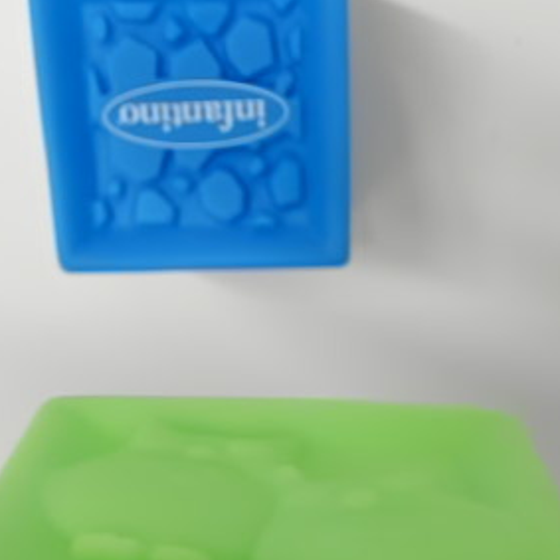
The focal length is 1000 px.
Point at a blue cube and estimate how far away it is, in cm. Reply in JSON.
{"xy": [190, 64], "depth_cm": 17.5}
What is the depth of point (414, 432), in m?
0.102
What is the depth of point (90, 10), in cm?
17.2
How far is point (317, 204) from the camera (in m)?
0.182
